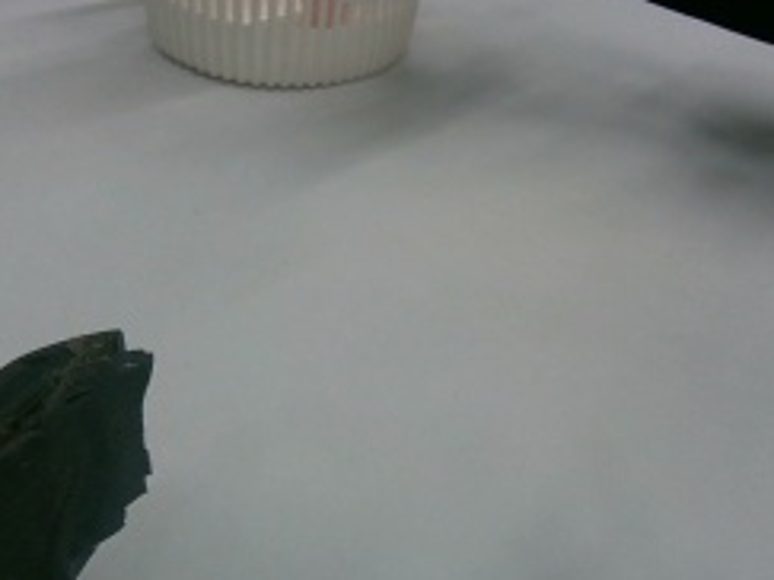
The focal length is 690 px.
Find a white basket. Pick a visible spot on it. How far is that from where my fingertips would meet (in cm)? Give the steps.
Where the fingertips would meet: at (470, 381), depth ≈ 11.4 cm
White basket: at (281, 27), depth ≈ 32.2 cm
Forward = object depth − fingertip depth = 32.2 − 11.4 = 20.8 cm
Right of the fingertips ≈ -7.0 cm
Down from the fingertips ≈ -15.2 cm
Straight-line distance = √(forward² + right² + down²) = √(20.8² + (-7.0)² + (-15.2)²) = 26.7 cm
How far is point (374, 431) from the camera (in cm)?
19.7
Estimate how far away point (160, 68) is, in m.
0.35
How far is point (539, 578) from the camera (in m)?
0.17
